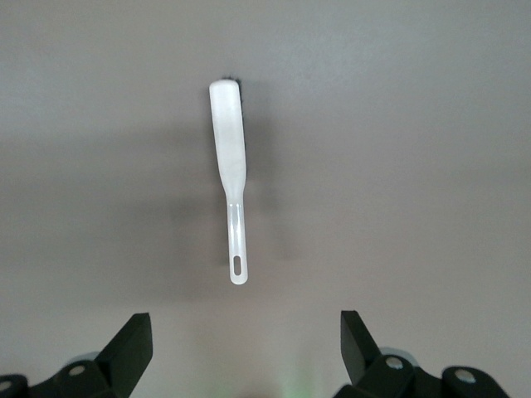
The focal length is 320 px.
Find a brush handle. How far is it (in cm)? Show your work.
Position in the image: (235, 207)
Opposite edges: (234, 201), (239, 284)
Span in the image = √((239 − 234)² + (284 − 201)²) = 83 px
Real span ≈ 11.7 cm
Distance = focal length × real span / span in the image = 320 × 11.7 / 83 = 45.1 cm
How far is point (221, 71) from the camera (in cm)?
43.8
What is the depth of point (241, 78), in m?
0.442
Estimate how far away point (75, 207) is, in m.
0.504
